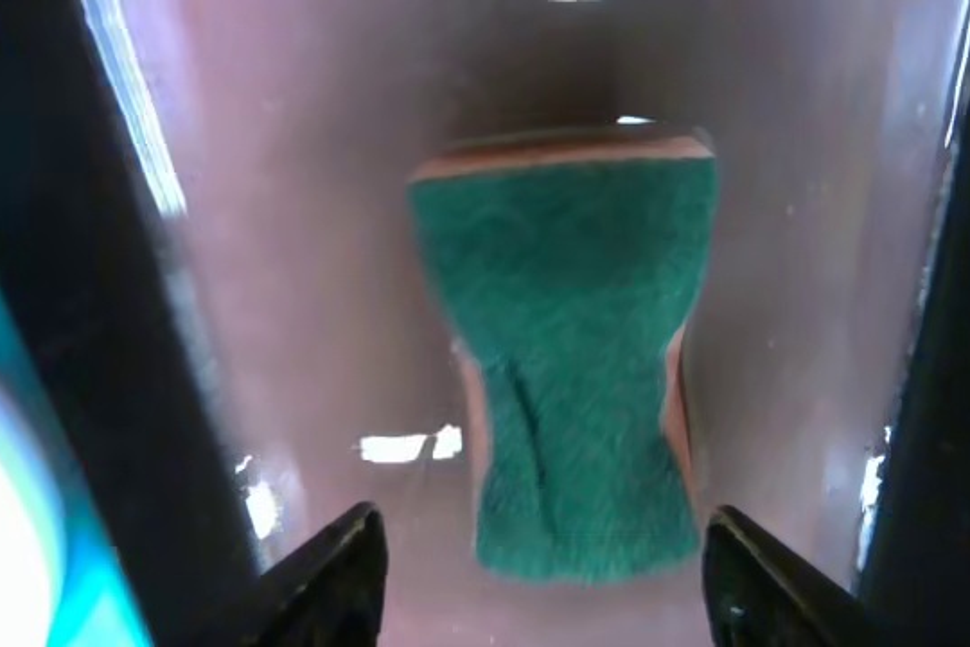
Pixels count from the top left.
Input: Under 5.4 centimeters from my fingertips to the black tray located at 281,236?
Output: no
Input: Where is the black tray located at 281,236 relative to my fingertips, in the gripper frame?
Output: left by 5.7 centimeters, up by 3.6 centimeters, forward by 5.0 centimeters
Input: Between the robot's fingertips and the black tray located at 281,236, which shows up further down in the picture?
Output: the robot's fingertips
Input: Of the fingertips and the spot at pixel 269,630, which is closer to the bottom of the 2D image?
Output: the spot at pixel 269,630
